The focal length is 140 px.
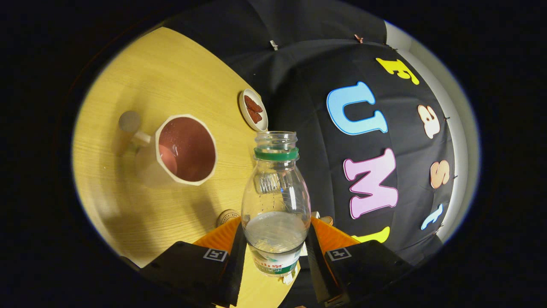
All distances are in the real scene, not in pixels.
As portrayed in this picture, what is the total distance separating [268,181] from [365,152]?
65.1 centimetres

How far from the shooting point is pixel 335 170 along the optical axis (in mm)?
619

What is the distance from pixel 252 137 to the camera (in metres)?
0.519

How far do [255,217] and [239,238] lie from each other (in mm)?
27

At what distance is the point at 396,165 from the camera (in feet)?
1.723

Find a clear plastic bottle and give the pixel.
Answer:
[275,201]

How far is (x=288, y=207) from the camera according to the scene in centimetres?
9.0

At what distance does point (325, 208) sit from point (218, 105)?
67.1cm

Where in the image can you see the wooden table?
[141, 77]

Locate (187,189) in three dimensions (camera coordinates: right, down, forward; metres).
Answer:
(-0.145, 0.055, 0.190)

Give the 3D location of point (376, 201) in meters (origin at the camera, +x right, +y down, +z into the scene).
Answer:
(0.501, 0.243, 0.549)

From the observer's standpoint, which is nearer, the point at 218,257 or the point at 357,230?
the point at 218,257

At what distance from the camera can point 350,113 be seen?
23.69 inches

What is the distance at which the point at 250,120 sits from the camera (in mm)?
486

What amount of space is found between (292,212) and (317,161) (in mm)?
586

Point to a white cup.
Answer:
(184, 149)

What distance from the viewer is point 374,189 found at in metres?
0.556

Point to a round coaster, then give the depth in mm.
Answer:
[226, 216], 242 mm

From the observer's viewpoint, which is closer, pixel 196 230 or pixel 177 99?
pixel 196 230

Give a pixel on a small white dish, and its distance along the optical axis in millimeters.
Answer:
(253, 110), 577 millimeters

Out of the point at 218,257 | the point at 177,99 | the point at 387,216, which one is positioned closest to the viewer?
the point at 218,257

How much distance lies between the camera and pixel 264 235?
9.1cm
